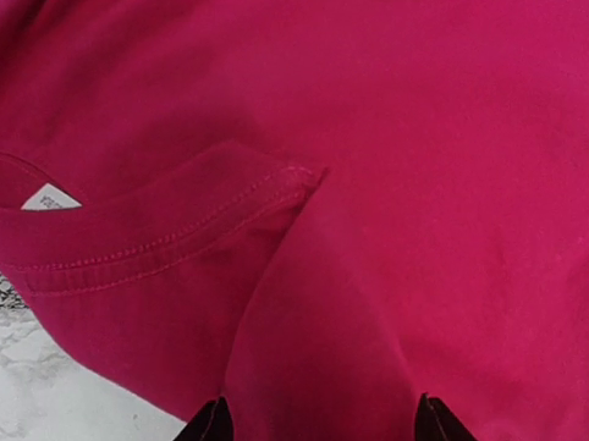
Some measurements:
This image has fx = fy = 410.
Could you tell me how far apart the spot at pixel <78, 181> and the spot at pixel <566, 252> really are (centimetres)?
17.9

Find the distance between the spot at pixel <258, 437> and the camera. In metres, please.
0.121

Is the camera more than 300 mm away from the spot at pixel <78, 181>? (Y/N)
N.

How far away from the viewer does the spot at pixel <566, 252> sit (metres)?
0.130

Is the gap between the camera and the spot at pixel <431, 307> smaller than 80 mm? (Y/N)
N.

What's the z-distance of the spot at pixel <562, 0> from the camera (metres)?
0.137

